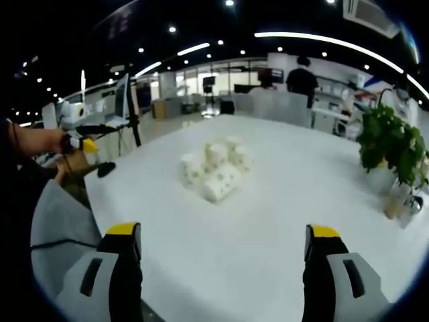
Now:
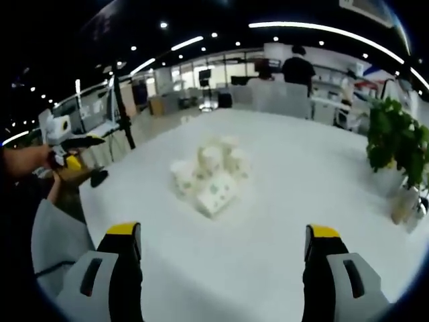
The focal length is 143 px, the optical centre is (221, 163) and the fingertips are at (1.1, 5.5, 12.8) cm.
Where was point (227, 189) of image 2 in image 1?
[232, 178]
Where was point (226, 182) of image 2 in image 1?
[231, 172]
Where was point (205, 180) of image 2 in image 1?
[210, 172]
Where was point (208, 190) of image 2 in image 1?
[215, 178]
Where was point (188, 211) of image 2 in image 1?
[193, 199]
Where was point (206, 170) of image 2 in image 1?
[212, 164]
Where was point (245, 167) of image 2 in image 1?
[248, 163]
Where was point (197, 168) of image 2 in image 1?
[204, 162]
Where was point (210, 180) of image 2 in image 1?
[216, 171]
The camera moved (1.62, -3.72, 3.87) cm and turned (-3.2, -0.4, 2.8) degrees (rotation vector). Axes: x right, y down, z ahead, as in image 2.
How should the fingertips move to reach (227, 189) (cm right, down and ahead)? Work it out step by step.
Match in image 1: (232, 178)
Lens distortion: small
Corrected for the turn = (232, 178) rotated by (3.2, 0.4, -2.8) degrees = (233, 169)
Shift in y = 169 − 189 = -20 px
Pixels from centre = 169 − 163 = 6 px
Depth = (focal length × move down − pixels from centre × move ahead) ÷ shift = (143 × (-3.72) − 6 × 3.87) ÷ (-20) = (-531.96 − 23.22) ÷ (-20) = -555.18 ÷ (-20) = 27.8 cm
Right of the camera = (x − centre x) × depth ÷ focal length = (227 − 221) × 27.8 ÷ 143 = 1.2 cm
Down from the camera = (y − centre y) × depth ÷ focal length = (189 − 163) × 27.8 ÷ 143 = 5.1 cm
From the fingertips = (right, down, depth) − fingertips = (1.2, 5.1, 27.8) − (1.1, 5.5, 12.8) = (0.1, -0.4, 15.0) cm
Between the fingers? no
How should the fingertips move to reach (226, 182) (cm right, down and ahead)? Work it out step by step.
Match in image 1: (231, 172)
Lens distortion: small
Corrected for the turn = (231, 172) rotated by (3.2, 0.4, -2.8) degrees = (232, 163)
Shift in y = 163 − 182 = -19 px
Pixels from centre = 163 − 163 = 0 px
Depth = (focal length × move down − pixels from centre × move ahead) ÷ shift = (143 × (-3.72) − 0 × 3.87) ÷ (-19) = (-531.96 − 0) ÷ (-19) = -531.96 ÷ (-19) = 28.0 cm
Right of the camera = (x − centre x) × depth ÷ focal length = (226 − 221) × 28.0 ÷ 143 = 1.0 cm
Down from the camera = (y − centre y) × depth ÷ focal length = (182 − 163) × 28.0 ÷ 143 = 3.7 cm
From the fingertips = (right, down, depth) − fingertips = (1.0, 3.7, 28.0) − (1.1, 5.5, 12.8) = (-0.1, -1.8, 15.2) cm
Between the fingers? no
